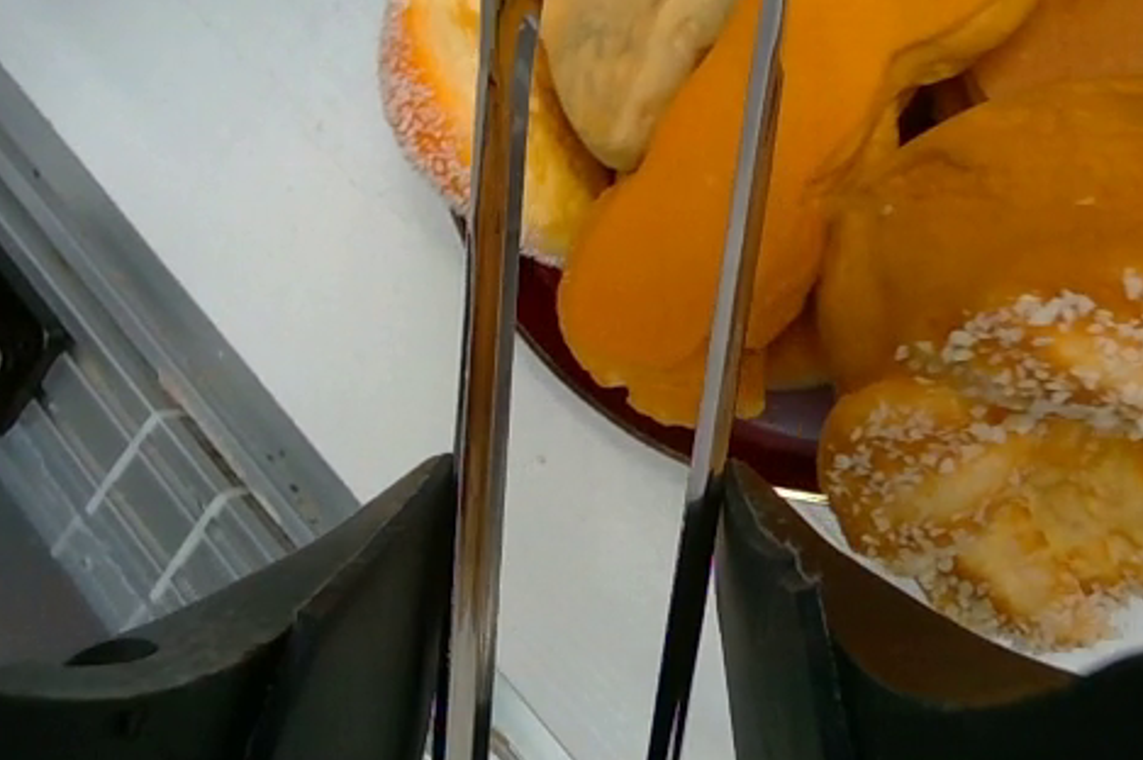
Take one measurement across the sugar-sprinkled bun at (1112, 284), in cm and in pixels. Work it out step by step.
True size ~ 11.8 cm
Opposite edges: (1112, 81), (1112, 619)
Size in pixels = 619 - 81 = 538 px
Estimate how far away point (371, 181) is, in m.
0.372
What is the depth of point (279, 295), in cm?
38.9
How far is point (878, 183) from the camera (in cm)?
22.0
